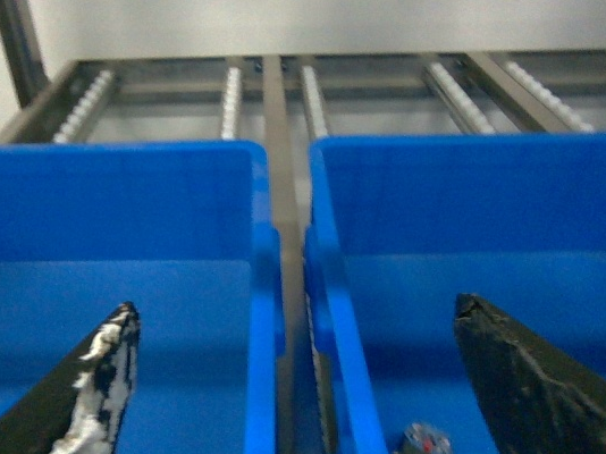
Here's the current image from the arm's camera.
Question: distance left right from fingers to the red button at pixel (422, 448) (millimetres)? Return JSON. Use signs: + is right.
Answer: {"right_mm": 117}

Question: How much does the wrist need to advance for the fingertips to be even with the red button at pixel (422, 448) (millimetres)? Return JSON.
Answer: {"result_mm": 138}

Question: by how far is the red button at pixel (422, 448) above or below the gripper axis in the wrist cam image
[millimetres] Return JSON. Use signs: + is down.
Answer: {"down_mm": 267}

